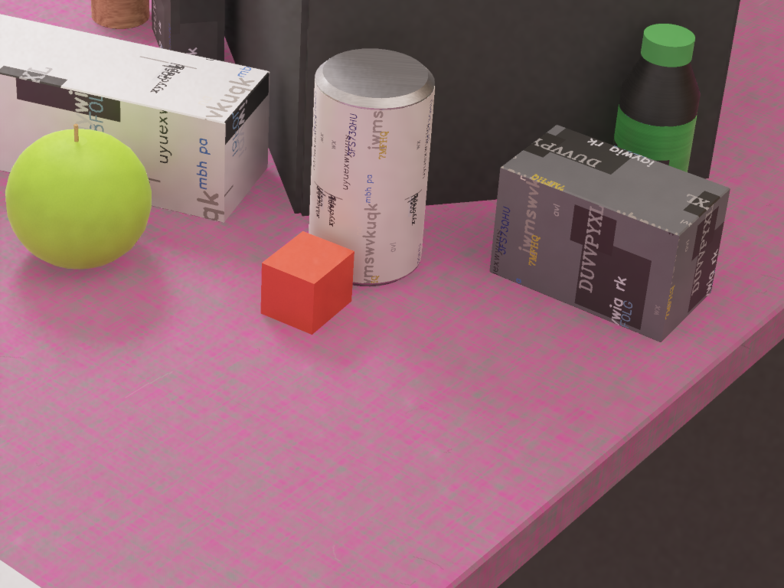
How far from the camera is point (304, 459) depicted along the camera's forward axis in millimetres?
948

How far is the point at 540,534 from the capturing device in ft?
3.076

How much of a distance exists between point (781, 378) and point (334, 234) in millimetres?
1381

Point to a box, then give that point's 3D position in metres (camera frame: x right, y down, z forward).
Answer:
[608,231], at (0.119, -0.034, 1.036)

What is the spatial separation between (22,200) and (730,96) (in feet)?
1.688

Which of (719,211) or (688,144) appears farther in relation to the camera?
(688,144)

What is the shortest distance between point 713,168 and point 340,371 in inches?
13.13

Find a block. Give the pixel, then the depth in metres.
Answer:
(307, 282), 1.021 metres

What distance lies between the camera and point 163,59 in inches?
45.17

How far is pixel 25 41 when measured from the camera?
1.156m

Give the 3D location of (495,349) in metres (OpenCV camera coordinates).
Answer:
(0.057, 0.030, 1.036)

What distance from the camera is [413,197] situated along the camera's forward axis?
105.4 cm

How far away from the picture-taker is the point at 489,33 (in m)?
1.099

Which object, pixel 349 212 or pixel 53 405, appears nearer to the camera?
pixel 53 405

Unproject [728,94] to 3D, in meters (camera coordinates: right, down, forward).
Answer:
(0.232, -0.137, 1.300)

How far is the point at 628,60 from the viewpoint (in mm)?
1134

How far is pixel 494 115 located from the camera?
113.2 cm

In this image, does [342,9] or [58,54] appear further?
[58,54]

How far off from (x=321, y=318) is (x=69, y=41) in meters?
0.260
